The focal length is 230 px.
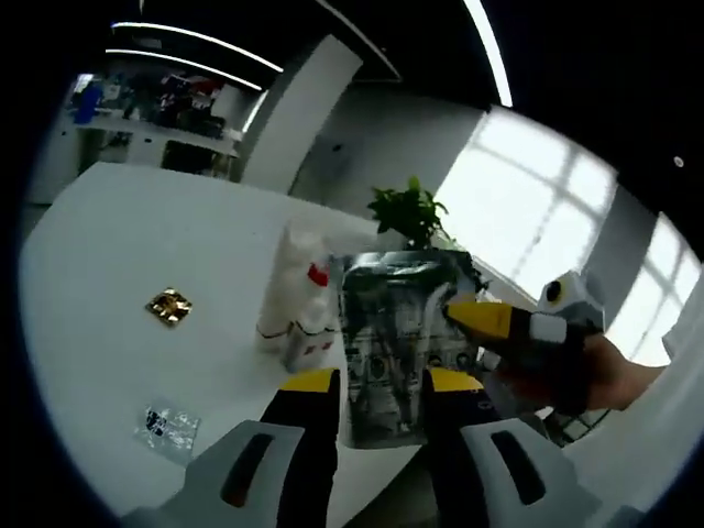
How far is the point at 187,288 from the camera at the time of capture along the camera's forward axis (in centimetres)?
28.5

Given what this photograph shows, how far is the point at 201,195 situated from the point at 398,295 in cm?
79.9

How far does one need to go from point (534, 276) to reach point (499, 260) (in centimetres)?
39.8

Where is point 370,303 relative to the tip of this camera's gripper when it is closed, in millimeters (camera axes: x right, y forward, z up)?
(0, 18, 31)

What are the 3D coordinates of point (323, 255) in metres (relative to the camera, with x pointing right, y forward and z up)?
(-0.062, 0.283, 0.019)

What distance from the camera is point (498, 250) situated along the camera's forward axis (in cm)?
207.6

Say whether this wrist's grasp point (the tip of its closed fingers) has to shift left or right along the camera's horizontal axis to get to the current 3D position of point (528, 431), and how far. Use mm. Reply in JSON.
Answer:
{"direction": "right", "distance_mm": 51}

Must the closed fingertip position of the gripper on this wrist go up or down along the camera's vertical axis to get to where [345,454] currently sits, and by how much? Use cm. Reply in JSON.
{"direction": "down", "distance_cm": 16.1}

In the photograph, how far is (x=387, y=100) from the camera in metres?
2.603

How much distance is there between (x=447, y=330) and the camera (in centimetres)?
14.9

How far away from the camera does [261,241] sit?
0.561 meters

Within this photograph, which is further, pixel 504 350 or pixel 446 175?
pixel 446 175

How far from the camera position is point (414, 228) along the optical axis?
0.969 m

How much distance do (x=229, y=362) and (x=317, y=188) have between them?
327.1 cm

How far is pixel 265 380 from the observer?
24.7cm

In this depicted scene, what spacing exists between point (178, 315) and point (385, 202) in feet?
3.073

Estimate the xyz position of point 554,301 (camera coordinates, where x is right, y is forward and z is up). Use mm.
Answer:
(180, 179, -31)

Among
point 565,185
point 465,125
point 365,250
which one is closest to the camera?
point 365,250

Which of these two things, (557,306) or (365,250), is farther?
(365,250)

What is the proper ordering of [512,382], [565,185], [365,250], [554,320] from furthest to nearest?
[565,185]
[365,250]
[512,382]
[554,320]

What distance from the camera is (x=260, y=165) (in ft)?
7.528

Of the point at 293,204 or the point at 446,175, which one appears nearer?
the point at 293,204

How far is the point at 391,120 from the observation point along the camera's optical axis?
8.485 feet

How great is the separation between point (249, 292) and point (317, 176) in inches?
125.37

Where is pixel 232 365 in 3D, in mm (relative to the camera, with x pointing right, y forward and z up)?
(-177, 234, -118)

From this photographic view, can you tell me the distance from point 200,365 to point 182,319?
8.2cm

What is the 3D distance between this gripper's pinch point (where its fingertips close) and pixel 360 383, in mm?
22
